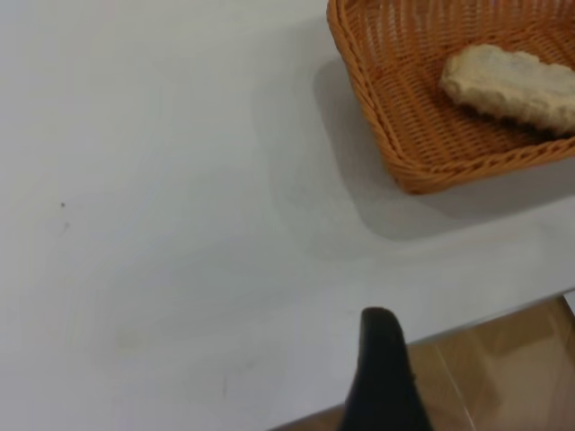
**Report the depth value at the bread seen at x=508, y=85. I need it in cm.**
45.0 centimetres.

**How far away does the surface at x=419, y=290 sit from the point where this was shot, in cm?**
44.1 centimetres.

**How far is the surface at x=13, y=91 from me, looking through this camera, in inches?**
20.8 inches.

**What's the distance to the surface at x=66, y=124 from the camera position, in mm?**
511 millimetres.

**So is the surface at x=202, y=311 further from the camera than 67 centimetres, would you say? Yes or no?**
No.

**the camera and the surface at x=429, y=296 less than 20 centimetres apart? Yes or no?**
No.

